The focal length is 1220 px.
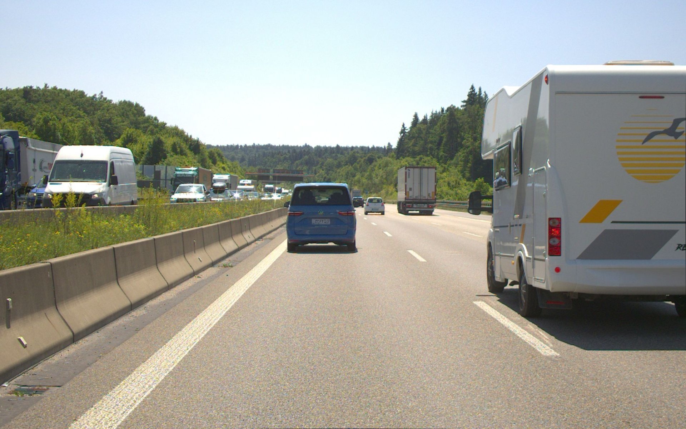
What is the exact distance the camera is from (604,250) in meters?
12.0

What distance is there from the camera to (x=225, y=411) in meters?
8.54

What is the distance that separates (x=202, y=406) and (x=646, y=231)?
5.32m

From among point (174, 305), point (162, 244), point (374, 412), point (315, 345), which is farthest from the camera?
point (162, 244)

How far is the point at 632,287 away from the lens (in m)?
11.9

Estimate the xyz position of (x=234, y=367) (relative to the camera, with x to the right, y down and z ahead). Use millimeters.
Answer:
(-929, 1367, 10699)

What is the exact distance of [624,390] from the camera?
31.1 ft

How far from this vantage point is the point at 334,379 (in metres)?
9.95

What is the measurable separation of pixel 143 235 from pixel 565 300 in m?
7.75

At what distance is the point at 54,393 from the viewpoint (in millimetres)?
9563

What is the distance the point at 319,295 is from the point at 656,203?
7.10m

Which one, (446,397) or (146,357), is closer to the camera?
(446,397)

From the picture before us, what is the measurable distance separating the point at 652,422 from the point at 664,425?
107 millimetres

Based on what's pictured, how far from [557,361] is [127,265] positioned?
697cm

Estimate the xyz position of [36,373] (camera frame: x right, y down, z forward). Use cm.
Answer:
(-259, 138, 1044)

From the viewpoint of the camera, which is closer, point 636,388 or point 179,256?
point 636,388

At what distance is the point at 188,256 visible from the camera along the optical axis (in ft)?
72.6

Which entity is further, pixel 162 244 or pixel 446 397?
pixel 162 244

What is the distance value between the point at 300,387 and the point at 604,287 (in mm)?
3765

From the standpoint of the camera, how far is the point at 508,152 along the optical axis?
57.9ft

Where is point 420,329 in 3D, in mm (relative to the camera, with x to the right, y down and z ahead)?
(886, 1325, 13657)

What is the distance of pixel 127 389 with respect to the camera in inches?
370

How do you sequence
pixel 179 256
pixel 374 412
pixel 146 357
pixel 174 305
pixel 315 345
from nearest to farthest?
pixel 374 412 → pixel 146 357 → pixel 315 345 → pixel 174 305 → pixel 179 256
